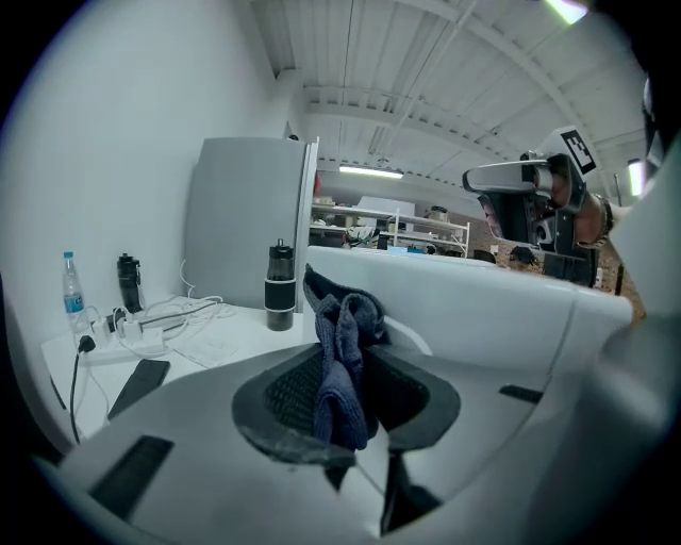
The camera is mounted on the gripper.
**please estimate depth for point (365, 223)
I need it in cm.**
380.2 centimeters or so.

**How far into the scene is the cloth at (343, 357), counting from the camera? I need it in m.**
About 0.089 meters.

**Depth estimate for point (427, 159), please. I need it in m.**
Somewhere near 2.542 meters.

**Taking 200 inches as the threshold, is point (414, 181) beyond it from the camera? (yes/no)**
No

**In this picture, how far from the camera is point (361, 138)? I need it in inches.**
It's about 90.0 inches away.

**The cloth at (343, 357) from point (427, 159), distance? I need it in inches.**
Around 143.5 inches.

